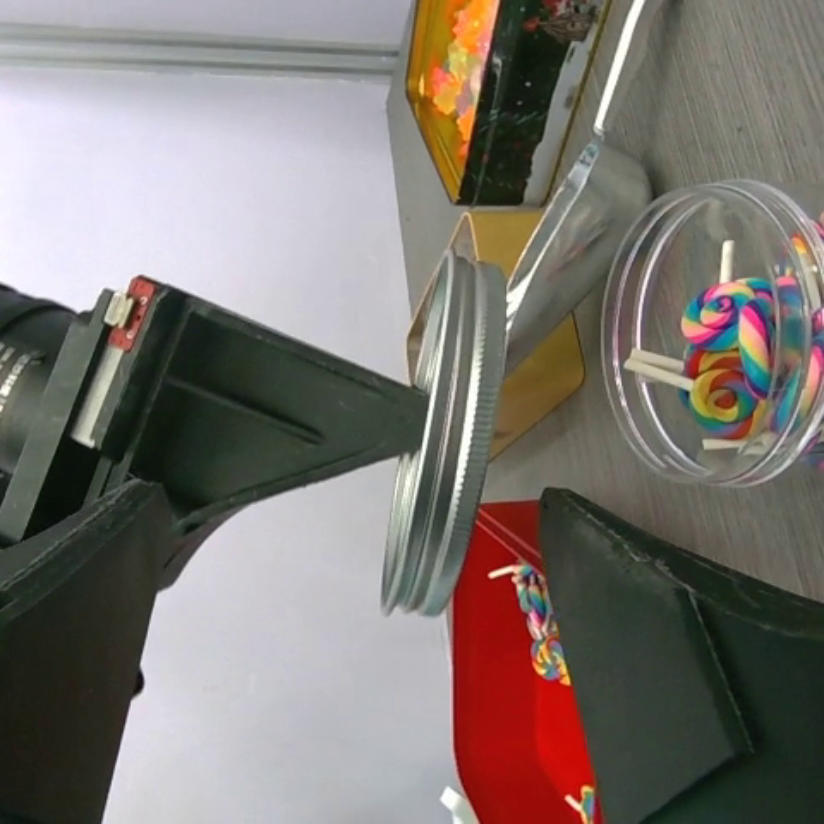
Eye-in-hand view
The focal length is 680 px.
does the red tray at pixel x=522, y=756 fall within 200mm of gripper tips
no

does the metal lid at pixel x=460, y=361 fall within 30mm of gripper tips
no

